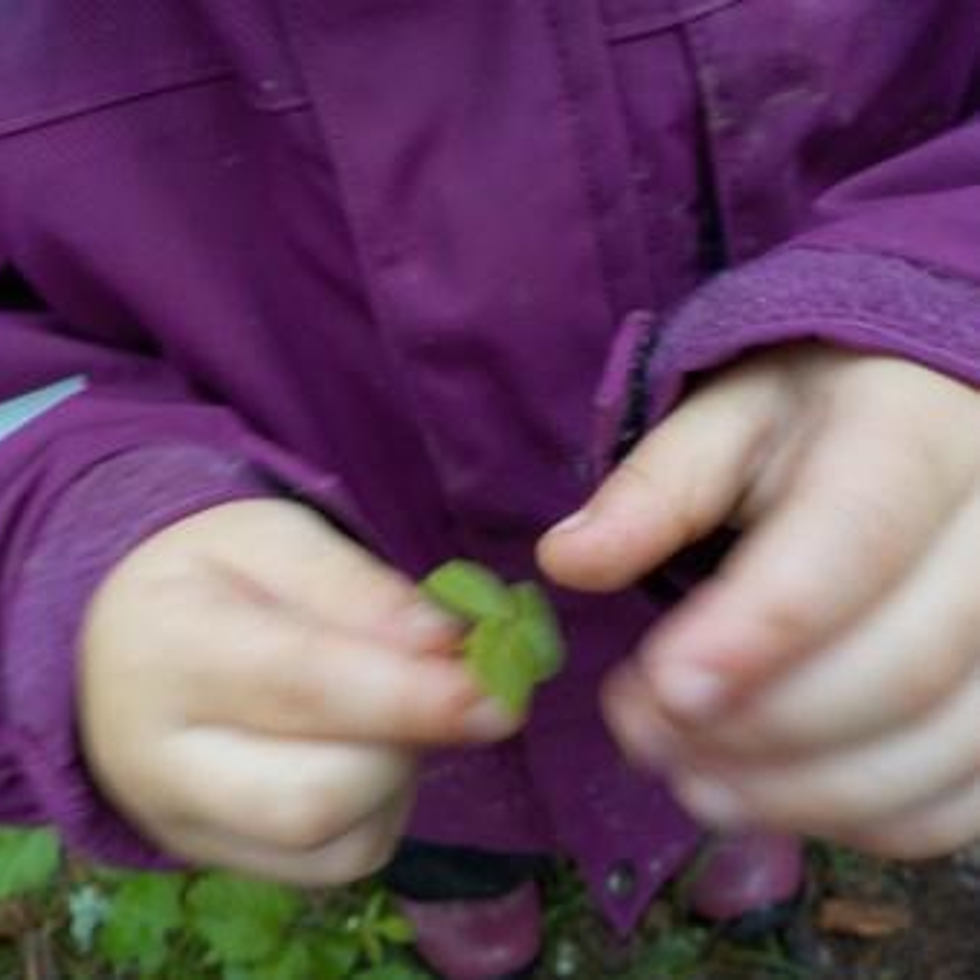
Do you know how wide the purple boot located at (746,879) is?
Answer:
6.5 cm.
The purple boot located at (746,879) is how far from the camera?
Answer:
143.3 cm.
